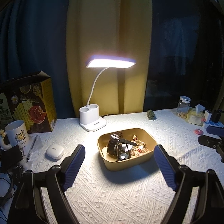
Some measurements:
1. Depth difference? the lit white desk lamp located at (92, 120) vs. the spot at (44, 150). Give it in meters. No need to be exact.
about 0.15 metres
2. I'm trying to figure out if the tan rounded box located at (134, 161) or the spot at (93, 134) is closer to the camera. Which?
the tan rounded box located at (134, 161)
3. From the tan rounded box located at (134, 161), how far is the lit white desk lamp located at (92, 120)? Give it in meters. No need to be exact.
about 0.27 metres
